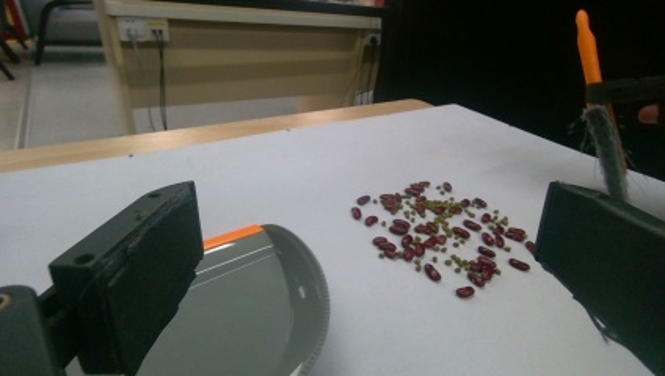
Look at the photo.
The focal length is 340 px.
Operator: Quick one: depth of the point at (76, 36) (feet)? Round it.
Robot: 10 feet
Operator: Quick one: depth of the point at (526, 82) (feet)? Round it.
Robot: 3 feet
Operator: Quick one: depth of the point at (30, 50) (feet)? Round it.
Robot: 10 feet
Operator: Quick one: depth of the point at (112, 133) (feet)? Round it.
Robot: 6 feet
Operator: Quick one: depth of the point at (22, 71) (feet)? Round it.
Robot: 9 feet
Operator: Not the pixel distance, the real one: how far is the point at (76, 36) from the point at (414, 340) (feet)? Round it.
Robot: 13 feet
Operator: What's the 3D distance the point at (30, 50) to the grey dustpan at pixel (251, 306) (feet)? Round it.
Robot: 14 feet
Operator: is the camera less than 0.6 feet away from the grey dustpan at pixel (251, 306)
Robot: no
